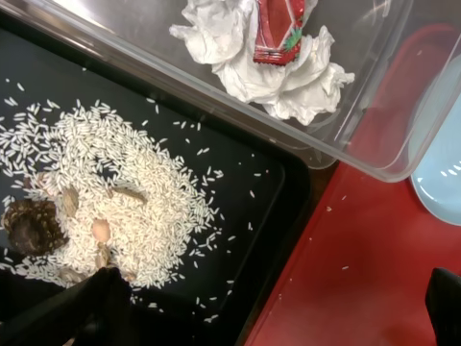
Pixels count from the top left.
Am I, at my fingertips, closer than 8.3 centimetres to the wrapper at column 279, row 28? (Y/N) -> N.
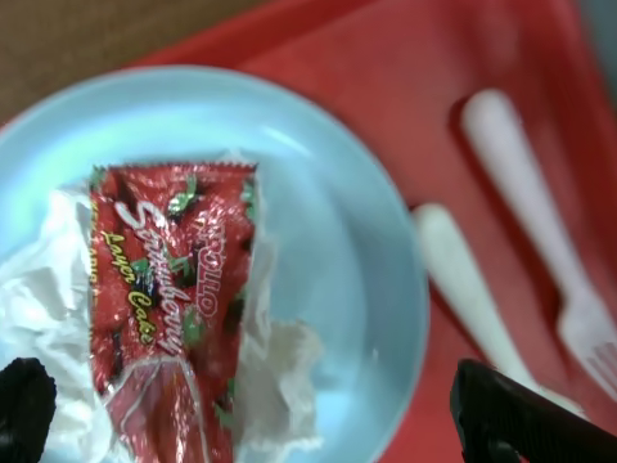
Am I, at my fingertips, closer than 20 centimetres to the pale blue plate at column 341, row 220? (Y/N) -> Y.
